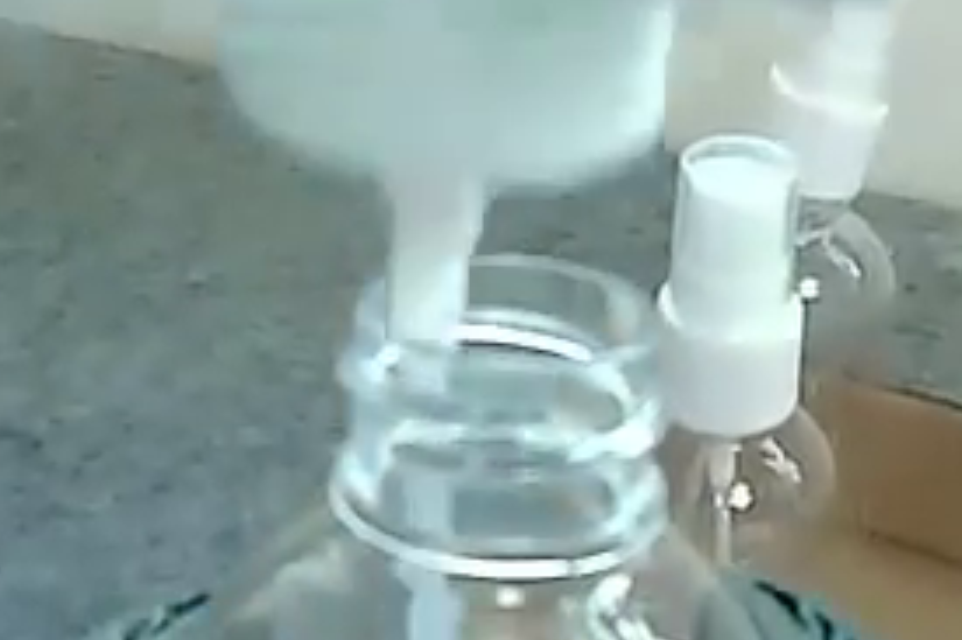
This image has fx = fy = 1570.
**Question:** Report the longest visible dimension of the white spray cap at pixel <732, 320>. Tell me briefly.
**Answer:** I make the white spray cap at pixel <732, 320> about 4.5 cm.

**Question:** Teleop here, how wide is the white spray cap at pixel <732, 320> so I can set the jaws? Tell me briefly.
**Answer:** Somewhere near 1.8 cm.

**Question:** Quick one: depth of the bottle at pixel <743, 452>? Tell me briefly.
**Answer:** The camera is 24.3 cm from the bottle at pixel <743, 452>.

